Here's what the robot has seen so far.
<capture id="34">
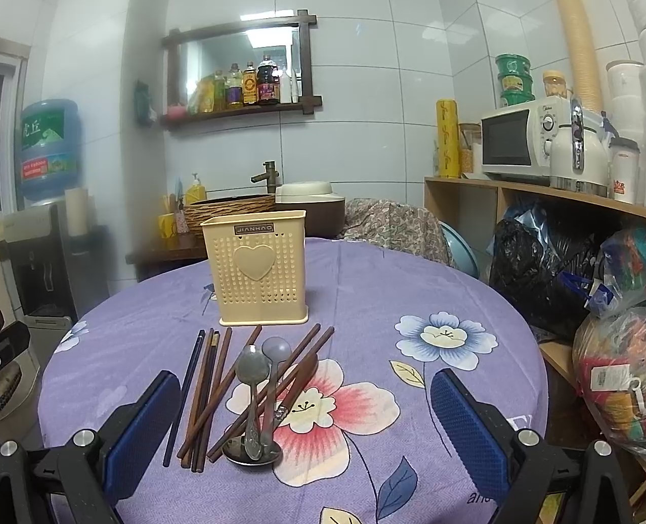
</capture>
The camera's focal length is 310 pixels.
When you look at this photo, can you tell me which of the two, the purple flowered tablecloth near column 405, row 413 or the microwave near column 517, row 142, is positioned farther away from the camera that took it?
The microwave

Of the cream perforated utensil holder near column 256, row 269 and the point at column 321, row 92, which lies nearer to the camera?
The cream perforated utensil holder near column 256, row 269

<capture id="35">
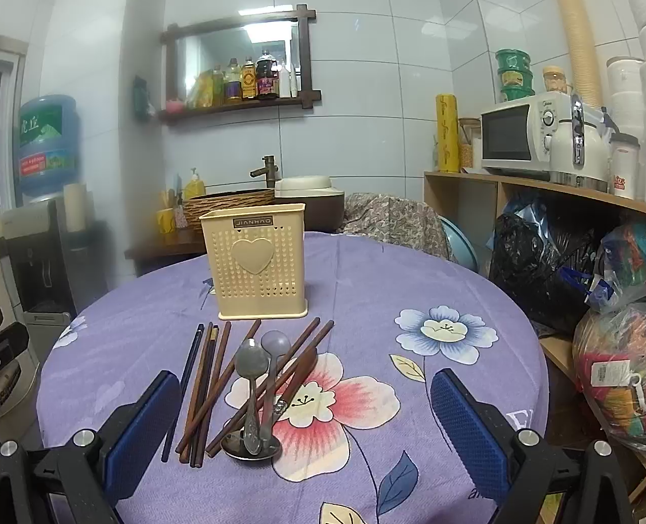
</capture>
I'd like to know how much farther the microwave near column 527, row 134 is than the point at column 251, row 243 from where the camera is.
349 mm

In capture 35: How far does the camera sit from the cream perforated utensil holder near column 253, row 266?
409 mm

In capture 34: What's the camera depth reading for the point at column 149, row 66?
1069 mm

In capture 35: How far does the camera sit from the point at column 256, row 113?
1313 mm

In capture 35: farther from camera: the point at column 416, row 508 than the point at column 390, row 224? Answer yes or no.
No

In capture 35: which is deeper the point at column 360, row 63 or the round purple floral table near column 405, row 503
The point at column 360, row 63

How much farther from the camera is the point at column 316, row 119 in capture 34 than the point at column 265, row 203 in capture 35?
267 mm

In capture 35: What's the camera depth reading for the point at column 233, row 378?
302 mm

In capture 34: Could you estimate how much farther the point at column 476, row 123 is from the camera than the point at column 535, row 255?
462 mm

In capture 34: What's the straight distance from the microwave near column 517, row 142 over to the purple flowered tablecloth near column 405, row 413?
950 mm

